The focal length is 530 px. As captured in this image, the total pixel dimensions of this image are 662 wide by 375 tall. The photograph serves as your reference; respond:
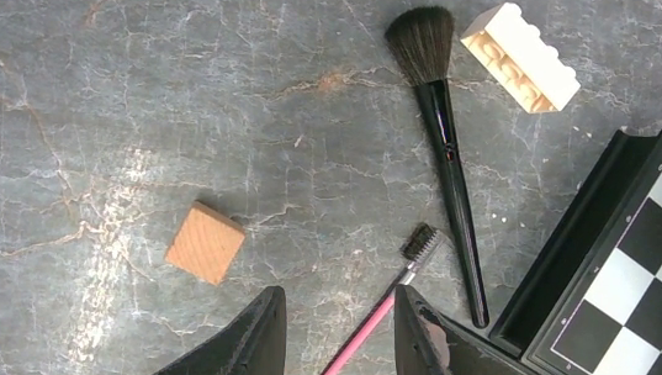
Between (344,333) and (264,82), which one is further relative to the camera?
(344,333)

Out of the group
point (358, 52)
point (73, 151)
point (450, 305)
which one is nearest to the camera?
point (73, 151)

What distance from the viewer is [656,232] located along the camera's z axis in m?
0.309

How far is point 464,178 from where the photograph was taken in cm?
31.0

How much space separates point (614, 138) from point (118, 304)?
0.314 meters

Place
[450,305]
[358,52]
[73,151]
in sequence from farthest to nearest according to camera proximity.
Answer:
[450,305] > [358,52] > [73,151]

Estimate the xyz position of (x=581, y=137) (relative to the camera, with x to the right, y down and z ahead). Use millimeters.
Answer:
(158, -31, 335)

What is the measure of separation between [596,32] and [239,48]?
0.217 m

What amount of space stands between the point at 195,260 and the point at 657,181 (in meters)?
0.264

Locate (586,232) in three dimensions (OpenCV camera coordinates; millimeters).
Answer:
(153, 27, 313)

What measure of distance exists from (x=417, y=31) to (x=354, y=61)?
3.7 centimetres

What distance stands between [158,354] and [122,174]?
0.100 meters

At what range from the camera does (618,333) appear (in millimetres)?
310

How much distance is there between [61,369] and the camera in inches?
11.03

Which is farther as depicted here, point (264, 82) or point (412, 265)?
point (412, 265)

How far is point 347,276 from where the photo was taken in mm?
310

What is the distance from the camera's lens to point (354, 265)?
31.0cm

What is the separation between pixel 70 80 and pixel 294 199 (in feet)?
0.416

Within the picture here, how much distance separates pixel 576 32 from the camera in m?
0.328

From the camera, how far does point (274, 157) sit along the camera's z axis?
0.295 metres

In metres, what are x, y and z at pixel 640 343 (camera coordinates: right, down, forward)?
(0.190, 0.096, 0.314)

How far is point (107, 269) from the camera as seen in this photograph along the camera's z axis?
11.08 inches

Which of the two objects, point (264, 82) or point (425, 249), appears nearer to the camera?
point (264, 82)
